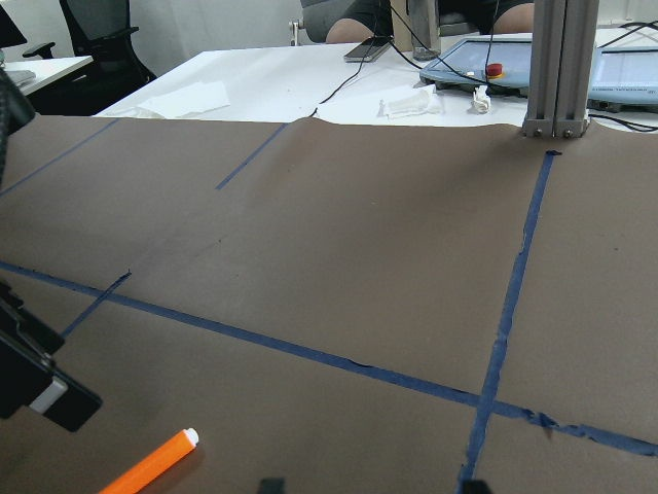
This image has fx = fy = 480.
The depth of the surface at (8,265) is 60.8 centimeters.
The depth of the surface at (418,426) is 32.9 centimeters.
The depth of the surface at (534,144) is 57.4 centimeters.
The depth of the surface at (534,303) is 39.2 centimeters.
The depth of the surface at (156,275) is 52.6 centimeters.
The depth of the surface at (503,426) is 31.7 centimeters.
